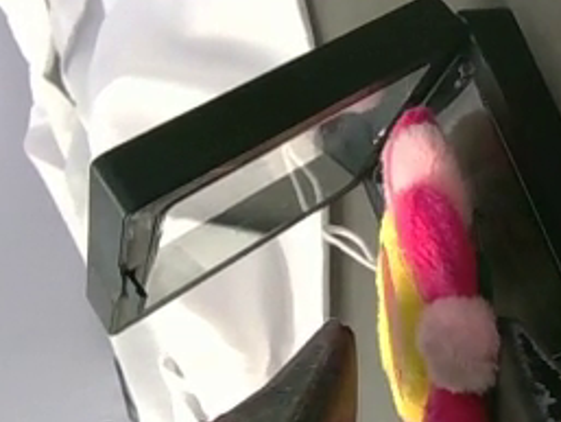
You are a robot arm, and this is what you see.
Query: need distance pixel [394, 250] to the brooch at pixel [435, 311]
Result: Measured point to point, pixel [394, 250] and the brooch at pixel [435, 311] are 0.013 metres apart.
Query: Depth reading at the brooch at pixel [435, 311]?
Result: Measured from the camera, the brooch at pixel [435, 311] is 0.125 metres away.
Query: I want to know how far pixel [53, 267] is from pixel [389, 217].
Result: distance from pixel [53, 267] to pixel [389, 217] is roughly 0.839 metres
Query: Estimate depth: pixel [428, 357].
Result: The depth of pixel [428, 357] is 0.125 metres.
Query: camera distance: pixel [3, 158] less than pixel [389, 217]?
Result: No.
Query: 0.06 metres: is pixel [394, 250] farther than that from the camera?
Result: Yes.
Query: I need the actual distance from pixel [62, 250] to pixel [428, 357], not the on-screen one.
Result: The actual distance between pixel [62, 250] and pixel [428, 357] is close to 0.845 metres.
